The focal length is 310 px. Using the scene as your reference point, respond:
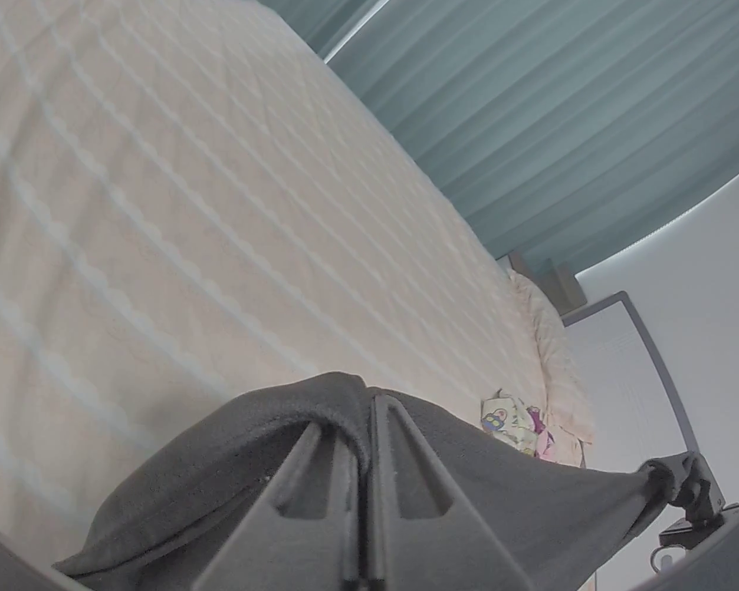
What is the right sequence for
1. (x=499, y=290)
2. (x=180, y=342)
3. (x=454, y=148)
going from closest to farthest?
1. (x=180, y=342)
2. (x=499, y=290)
3. (x=454, y=148)

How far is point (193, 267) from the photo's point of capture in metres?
0.29

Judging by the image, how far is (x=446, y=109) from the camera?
3.901ft

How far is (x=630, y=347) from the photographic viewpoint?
112.8 cm

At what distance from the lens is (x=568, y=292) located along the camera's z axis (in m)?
1.53

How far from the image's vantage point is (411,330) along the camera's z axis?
0.56m

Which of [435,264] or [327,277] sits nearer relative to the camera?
[327,277]

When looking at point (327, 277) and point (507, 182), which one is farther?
point (507, 182)

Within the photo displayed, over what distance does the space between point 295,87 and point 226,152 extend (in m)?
0.39

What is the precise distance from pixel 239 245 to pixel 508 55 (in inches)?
53.14

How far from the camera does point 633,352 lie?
3.632 ft

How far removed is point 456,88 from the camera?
3.663 ft

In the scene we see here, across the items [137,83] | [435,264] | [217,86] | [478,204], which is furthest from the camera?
[478,204]

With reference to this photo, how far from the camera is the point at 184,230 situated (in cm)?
29.7

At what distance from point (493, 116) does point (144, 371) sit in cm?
148.4

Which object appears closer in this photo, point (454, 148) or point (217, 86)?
point (217, 86)

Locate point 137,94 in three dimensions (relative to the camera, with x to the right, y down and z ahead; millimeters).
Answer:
(-315, -256, 287)

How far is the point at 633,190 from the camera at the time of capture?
1.24 meters

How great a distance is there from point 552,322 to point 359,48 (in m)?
1.47

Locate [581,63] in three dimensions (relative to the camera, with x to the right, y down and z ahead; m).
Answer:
(0.932, -0.949, 0.910)

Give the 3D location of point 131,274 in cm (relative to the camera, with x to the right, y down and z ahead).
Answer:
(-22.0, -1.2, 23.8)

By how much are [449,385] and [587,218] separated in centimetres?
143.8

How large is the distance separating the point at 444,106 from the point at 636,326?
1348mm
